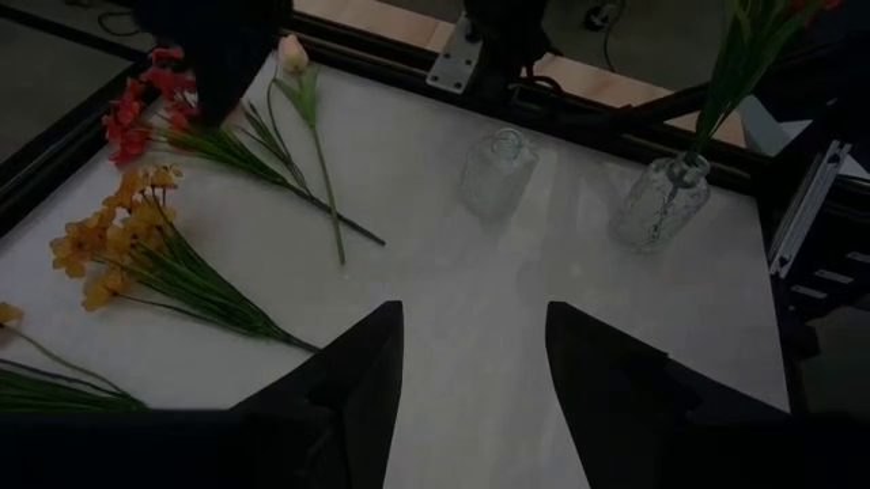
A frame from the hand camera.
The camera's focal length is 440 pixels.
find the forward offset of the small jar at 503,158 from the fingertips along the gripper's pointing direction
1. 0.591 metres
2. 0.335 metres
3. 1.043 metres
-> 2
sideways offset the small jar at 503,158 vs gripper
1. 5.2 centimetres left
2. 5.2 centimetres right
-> 2
